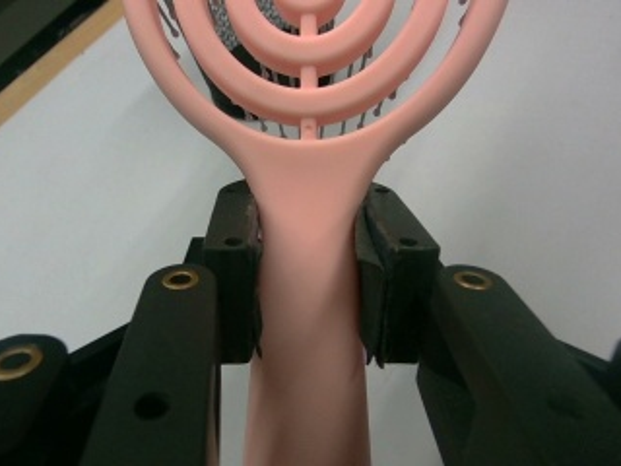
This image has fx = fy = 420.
Input: Tell me how far into the scene the surface at 65,125 sits, measured from the camera. Roughly is fine.
Output: Roughly 30 cm.
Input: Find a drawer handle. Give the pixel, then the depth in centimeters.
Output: I'd need a view that shows the drawer handle, and this one doesn't.
Input: Which one is less deep in the scene, the surface at 233,377 or the handle at 309,290?
Output: Looks like the handle at 309,290.
Input: Estimate the distance from the camera to the surface at 600,134. Roughly is fine.
Output: Approximately 20 cm.
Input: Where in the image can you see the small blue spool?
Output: The camera can't see the small blue spool from here.
